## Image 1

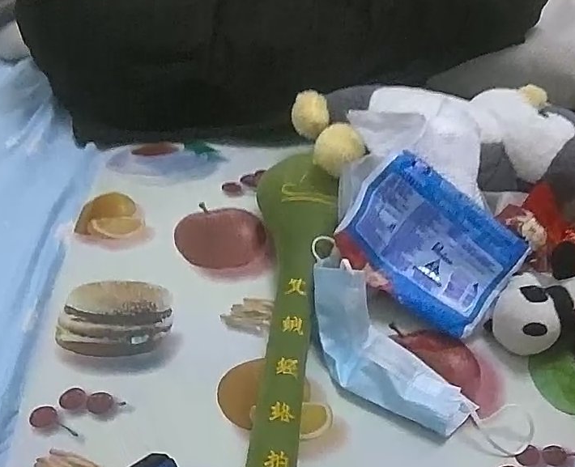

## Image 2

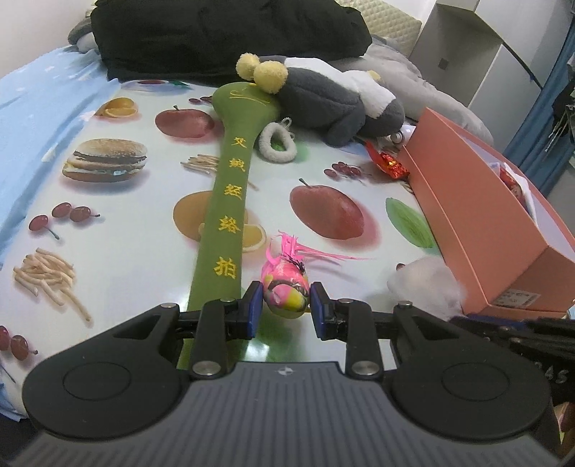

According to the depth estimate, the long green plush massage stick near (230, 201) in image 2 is 0.20 m from the camera.
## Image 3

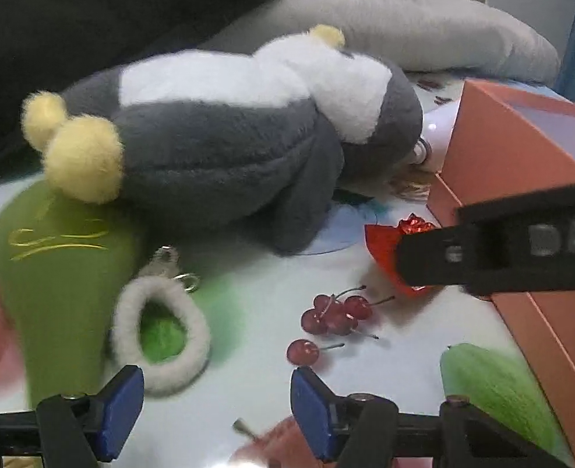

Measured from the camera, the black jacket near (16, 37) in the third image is 0.30 m away.
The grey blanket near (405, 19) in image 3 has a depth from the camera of 0.56 m.
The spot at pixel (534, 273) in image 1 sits 0.49 m from the camera.
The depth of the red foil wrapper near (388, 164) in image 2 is 0.40 m.
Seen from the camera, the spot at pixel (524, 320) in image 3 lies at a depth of 0.25 m.
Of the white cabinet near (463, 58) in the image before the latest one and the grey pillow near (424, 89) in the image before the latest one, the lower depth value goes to the grey pillow.
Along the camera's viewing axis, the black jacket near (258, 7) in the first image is 0.66 m out.
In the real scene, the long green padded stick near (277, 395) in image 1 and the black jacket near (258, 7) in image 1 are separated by 0.46 m, point to point.
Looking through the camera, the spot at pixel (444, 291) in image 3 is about 0.29 m away.
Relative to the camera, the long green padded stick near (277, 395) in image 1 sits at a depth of 0.38 m.
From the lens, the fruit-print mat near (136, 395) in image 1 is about 0.41 m away.
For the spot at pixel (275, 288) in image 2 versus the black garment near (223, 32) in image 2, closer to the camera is the spot at pixel (275, 288) in image 2.
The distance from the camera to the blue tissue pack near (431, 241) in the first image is 0.48 m.
